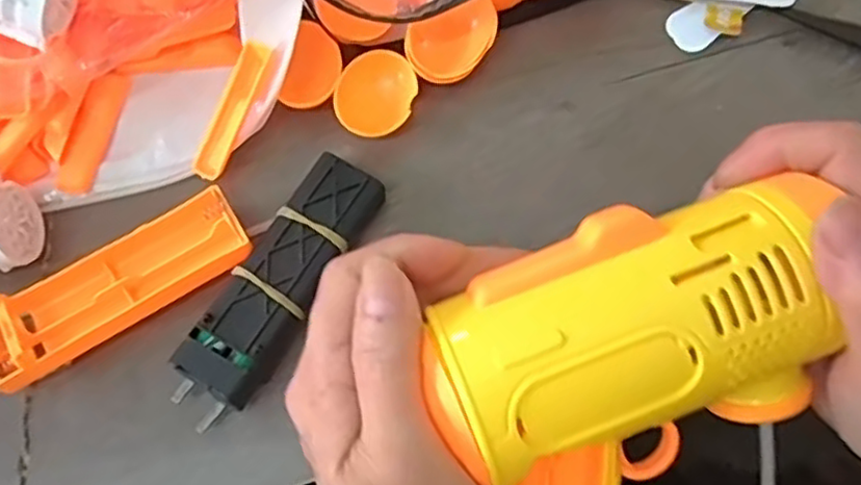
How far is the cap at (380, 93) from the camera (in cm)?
31.9
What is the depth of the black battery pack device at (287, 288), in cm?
29.1
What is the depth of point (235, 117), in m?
0.310
